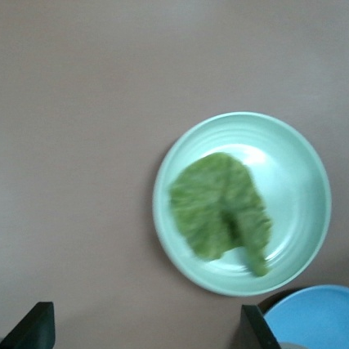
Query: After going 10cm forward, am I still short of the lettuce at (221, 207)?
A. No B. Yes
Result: B.
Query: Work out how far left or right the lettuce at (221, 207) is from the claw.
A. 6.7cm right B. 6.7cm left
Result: A.
